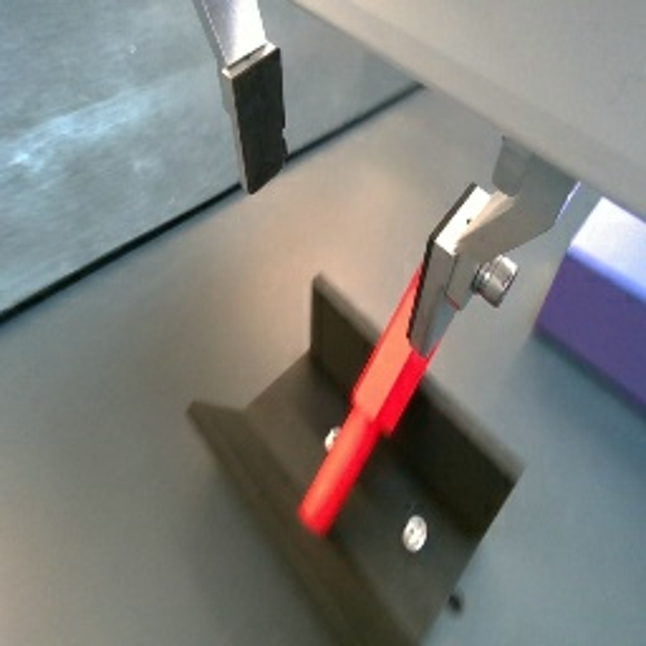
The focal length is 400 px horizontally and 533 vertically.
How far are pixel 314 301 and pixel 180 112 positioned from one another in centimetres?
19.1

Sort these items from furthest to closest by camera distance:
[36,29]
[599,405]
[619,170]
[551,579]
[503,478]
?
[36,29], [599,405], [551,579], [503,478], [619,170]

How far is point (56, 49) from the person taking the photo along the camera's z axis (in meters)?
0.278

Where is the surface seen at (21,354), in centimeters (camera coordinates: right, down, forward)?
(-18.2, 1.5, 24.0)

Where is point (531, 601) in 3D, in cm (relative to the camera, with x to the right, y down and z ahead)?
(9.7, 9.5, 17.6)

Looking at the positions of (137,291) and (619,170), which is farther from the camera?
(137,291)

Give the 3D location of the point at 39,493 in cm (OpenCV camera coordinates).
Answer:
(-13.8, 6.4, 19.4)

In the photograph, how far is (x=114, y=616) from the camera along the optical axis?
6.58 inches

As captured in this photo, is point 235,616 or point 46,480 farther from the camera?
point 46,480

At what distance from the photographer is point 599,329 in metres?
0.232

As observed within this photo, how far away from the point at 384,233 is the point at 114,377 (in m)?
0.210

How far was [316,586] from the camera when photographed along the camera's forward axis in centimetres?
14.1

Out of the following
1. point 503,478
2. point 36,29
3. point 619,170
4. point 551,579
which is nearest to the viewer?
point 619,170

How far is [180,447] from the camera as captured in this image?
211mm

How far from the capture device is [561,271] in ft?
0.775

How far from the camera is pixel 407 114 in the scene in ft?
1.430

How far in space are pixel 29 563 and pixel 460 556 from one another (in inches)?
7.72

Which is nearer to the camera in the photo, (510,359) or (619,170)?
(619,170)

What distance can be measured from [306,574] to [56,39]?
316 millimetres

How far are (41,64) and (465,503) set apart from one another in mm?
340

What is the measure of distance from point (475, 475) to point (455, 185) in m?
0.247

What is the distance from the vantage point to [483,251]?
10.3 centimetres

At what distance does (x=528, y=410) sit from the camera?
0.760 ft
